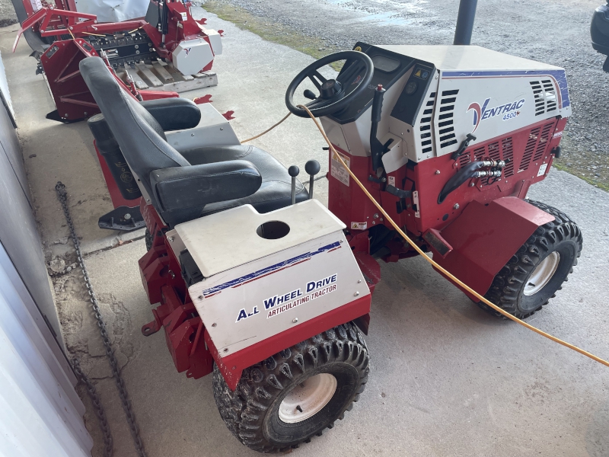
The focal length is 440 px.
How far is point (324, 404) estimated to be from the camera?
1651mm

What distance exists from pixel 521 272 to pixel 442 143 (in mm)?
653

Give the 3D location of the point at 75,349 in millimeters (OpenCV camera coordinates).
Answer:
(-1062, 564, 2057)

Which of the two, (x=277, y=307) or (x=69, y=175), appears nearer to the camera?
(x=277, y=307)

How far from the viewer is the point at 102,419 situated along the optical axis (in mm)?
1748

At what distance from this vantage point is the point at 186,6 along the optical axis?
15.0 feet

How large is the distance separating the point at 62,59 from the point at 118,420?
354cm

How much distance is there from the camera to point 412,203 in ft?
6.24

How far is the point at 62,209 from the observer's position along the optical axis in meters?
3.07

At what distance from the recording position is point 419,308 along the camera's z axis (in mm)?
2201

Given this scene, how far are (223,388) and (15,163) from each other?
8.42ft

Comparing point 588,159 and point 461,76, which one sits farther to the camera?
point 588,159

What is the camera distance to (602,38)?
4.39 meters

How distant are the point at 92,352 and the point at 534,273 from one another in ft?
6.85

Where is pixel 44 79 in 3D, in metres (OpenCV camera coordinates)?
(-3.22, -1.84, 5.48)

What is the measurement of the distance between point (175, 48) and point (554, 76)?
3722mm

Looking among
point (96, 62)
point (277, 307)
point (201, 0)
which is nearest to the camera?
point (277, 307)

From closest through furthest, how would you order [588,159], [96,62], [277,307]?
1. [277,307]
2. [96,62]
3. [588,159]

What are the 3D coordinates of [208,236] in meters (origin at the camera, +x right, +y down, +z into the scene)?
(-0.29, 0.02, 1.34)

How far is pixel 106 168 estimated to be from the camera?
279 centimetres

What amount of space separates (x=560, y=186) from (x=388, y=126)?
6.52 feet

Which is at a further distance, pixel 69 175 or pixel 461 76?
pixel 69 175

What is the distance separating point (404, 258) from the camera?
2.41 metres
